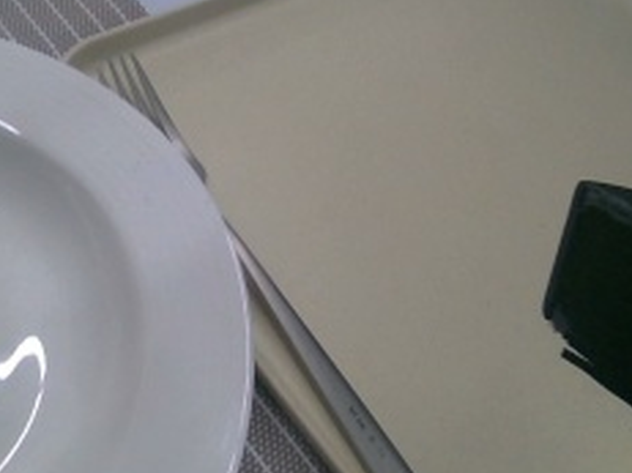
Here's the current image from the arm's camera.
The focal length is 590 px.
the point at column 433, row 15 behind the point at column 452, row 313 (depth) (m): 0.090
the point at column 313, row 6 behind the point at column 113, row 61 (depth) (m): 0.055
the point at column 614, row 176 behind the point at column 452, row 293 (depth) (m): 0.073
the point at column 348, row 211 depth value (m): 0.239
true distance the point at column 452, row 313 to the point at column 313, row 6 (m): 0.161
